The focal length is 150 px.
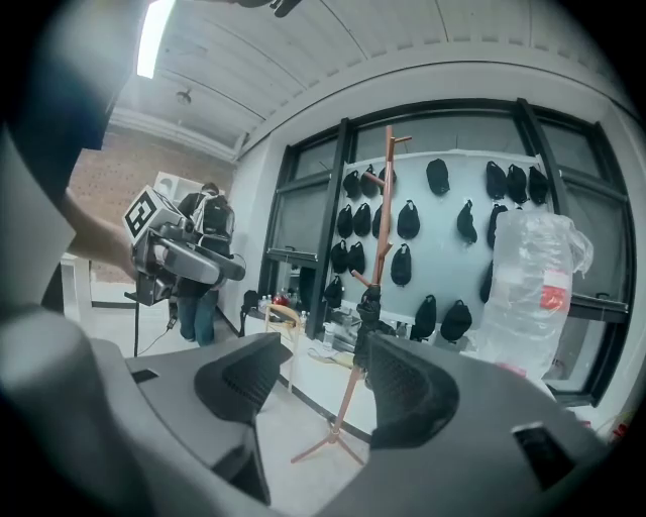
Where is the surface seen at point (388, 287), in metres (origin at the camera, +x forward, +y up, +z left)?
(1.026, -0.201, -0.450)

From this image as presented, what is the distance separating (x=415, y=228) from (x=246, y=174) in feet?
7.598

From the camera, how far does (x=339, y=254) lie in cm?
119.8

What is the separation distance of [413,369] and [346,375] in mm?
1057

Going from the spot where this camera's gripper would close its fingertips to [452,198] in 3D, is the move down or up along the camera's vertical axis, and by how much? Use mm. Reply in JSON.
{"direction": "up", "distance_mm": 453}

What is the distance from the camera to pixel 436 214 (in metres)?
0.864

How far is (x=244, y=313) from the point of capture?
152.4 cm

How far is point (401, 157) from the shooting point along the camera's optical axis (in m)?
1.025

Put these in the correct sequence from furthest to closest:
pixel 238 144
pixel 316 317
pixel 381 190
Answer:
pixel 238 144 → pixel 316 317 → pixel 381 190

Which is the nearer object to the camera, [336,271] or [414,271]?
[414,271]

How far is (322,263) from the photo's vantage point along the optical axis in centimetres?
126.3

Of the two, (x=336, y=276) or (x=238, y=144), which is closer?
(x=336, y=276)

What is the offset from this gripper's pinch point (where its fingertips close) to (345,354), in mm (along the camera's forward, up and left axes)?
(846, -613, -154)

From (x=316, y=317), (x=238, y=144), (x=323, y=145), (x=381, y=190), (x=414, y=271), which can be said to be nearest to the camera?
(x=414, y=271)

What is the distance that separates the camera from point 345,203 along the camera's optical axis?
128.8cm

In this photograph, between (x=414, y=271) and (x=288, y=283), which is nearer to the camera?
(x=414, y=271)

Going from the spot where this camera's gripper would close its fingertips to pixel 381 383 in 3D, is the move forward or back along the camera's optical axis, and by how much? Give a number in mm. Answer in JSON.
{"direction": "back", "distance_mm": 26}

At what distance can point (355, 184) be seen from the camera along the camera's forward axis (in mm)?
1208

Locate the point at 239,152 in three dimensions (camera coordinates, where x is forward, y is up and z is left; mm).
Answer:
(2060, 1773, 1417)

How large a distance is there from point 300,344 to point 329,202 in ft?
3.990

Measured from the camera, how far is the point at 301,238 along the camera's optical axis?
60.11 inches

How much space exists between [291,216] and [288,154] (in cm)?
101.8

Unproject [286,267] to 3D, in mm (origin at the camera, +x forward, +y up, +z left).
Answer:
(1916, -105, 490)

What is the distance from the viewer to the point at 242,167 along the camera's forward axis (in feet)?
7.099

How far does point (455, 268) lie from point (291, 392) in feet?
4.895

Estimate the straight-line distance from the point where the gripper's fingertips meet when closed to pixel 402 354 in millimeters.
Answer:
61

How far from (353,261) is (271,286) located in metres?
1.269
